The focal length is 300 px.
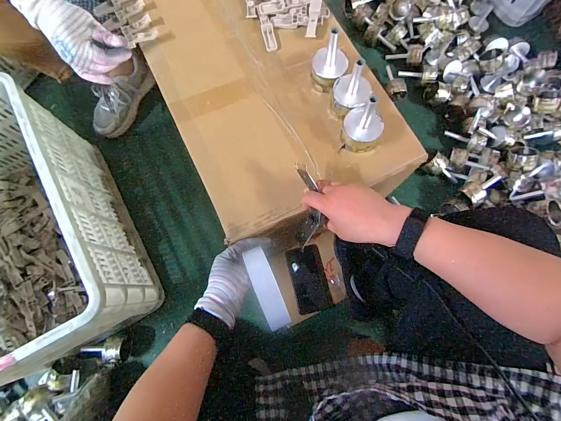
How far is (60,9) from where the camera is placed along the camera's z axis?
492 mm

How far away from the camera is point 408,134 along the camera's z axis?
1.676 ft

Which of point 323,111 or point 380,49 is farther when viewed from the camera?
point 380,49

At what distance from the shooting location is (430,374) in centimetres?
39.7

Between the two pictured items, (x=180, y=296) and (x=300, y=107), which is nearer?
(x=300, y=107)

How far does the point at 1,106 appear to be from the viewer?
2.150 feet

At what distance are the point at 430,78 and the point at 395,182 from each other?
523 mm

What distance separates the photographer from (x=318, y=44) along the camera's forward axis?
56.2cm

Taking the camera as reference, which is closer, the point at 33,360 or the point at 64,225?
the point at 64,225

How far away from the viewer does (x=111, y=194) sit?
79.9 cm

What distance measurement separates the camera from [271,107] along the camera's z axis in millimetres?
534

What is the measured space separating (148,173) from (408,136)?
69.9 cm

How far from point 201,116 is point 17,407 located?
0.776 metres

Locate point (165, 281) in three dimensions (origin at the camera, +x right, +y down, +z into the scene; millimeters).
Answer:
(-309, 191, 807)

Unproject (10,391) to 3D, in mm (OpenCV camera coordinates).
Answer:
(-679, 455, 754)

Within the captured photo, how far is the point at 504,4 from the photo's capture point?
1.018m

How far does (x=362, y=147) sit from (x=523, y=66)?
81.4 cm

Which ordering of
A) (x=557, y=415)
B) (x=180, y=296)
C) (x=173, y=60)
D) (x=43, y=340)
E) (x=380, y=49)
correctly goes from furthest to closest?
(x=380, y=49)
(x=180, y=296)
(x=173, y=60)
(x=43, y=340)
(x=557, y=415)

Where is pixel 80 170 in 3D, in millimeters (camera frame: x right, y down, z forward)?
(-475, -95, 710)

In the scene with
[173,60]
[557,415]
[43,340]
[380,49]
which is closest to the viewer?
[557,415]

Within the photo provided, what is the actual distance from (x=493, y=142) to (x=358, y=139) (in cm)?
61.5

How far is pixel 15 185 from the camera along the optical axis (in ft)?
2.701

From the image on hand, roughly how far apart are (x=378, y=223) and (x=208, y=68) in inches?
17.01
